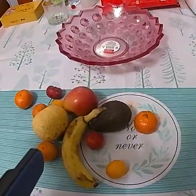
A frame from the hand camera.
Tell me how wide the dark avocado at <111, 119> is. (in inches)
I'd say 2.7in.

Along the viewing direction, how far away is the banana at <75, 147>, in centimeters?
Looks like 31.3cm.

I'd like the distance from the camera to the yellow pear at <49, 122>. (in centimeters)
The depth is 30.8cm.

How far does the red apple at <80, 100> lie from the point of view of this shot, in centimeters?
Estimated at 33.4cm.

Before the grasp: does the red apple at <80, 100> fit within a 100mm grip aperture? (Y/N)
Y

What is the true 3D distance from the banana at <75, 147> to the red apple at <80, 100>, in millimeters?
About 88mm apart.

